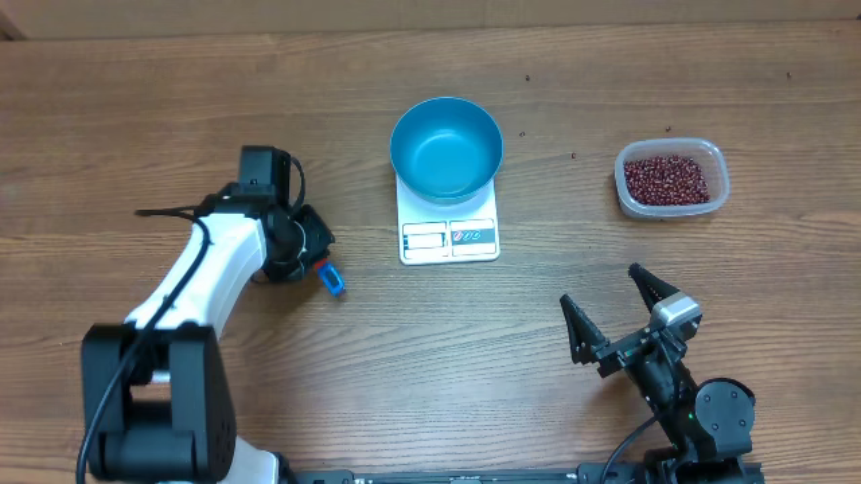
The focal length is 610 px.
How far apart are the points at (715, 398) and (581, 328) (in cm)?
15.3
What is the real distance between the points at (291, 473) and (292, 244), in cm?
26.7
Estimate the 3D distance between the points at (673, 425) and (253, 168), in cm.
54.0
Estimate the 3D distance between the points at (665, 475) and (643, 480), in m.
0.058
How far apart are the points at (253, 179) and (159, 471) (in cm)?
34.3
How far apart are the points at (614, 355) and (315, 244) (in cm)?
39.1
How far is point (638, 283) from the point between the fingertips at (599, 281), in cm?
5.3
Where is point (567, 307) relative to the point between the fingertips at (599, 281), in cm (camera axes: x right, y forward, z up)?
-4.2, -1.5, -2.9
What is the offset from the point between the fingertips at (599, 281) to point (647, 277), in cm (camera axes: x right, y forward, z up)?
5.4, -1.1, 0.5
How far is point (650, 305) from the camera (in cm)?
75.1
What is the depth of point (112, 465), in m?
0.443
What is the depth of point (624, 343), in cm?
67.4
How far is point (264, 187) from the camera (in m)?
0.690
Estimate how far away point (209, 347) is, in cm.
44.1
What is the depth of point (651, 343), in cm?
68.3
